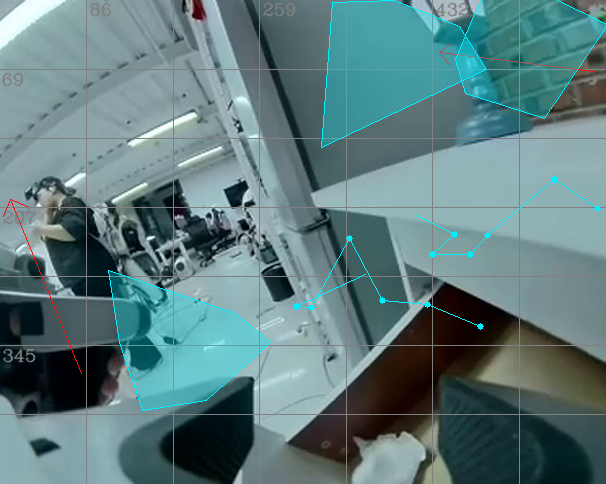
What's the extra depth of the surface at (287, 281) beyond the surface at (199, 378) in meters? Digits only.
0.61
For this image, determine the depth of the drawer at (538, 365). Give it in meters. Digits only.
0.16
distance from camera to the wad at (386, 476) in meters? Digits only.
0.17
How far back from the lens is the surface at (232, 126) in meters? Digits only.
0.87
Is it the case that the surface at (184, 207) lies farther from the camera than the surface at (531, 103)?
Yep
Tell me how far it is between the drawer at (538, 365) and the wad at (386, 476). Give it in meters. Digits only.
0.19
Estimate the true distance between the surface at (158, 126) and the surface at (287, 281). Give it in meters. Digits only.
3.45
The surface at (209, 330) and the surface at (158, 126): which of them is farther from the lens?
surface at (158, 126)
